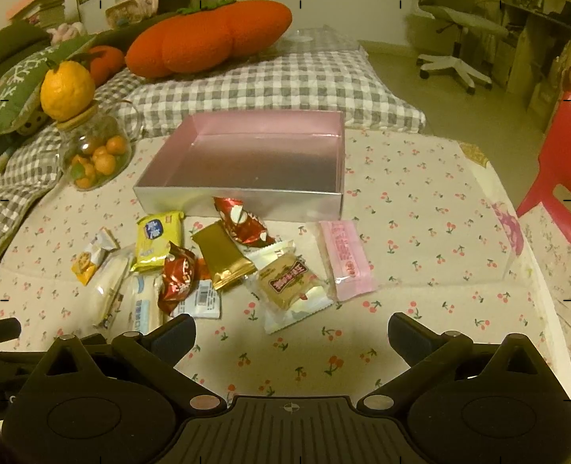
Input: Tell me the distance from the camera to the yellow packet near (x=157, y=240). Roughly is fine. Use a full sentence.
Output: The camera depth at the yellow packet near (x=157, y=240) is 0.31 metres.
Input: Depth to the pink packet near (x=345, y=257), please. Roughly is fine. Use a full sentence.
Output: Relative to the camera, the pink packet near (x=345, y=257) sits at a depth of 0.27 metres.
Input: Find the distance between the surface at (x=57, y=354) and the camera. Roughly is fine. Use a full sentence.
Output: The surface at (x=57, y=354) is at a depth of 0.06 metres.
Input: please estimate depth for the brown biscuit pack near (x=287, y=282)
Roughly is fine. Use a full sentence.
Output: Looking through the camera, the brown biscuit pack near (x=287, y=282) is about 0.24 metres away.
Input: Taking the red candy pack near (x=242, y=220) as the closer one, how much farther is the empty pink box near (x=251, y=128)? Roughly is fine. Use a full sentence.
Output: The depth gap between the red candy pack near (x=242, y=220) and the farther empty pink box near (x=251, y=128) is 0.18 metres.
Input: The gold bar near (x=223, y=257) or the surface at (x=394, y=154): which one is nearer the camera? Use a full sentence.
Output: For the gold bar near (x=223, y=257) versus the surface at (x=394, y=154), closer to the camera is the gold bar near (x=223, y=257).
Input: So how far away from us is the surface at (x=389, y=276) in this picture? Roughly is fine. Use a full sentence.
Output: The estimated depth of the surface at (x=389, y=276) from the camera is 0.28 metres.
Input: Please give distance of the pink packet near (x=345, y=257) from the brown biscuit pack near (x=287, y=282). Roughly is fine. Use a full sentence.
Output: From the pink packet near (x=345, y=257) to the brown biscuit pack near (x=287, y=282) it is 0.06 metres.
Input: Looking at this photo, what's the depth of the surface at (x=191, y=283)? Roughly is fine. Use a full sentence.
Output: Measured from the camera, the surface at (x=191, y=283) is 0.26 metres away.
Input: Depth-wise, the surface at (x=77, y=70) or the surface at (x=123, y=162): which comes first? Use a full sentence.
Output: Measured from the camera, the closer of the surface at (x=77, y=70) and the surface at (x=123, y=162) is the surface at (x=77, y=70).
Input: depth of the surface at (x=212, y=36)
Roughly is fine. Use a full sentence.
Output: The camera depth at the surface at (x=212, y=36) is 0.43 metres.
